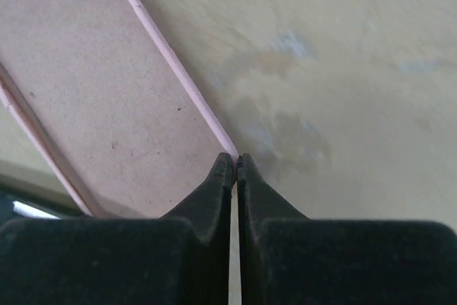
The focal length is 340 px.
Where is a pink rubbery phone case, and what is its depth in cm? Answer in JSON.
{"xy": [68, 46], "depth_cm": 15.7}
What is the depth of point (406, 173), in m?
0.184
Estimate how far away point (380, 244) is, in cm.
3.4
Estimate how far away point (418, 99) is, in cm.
18.3
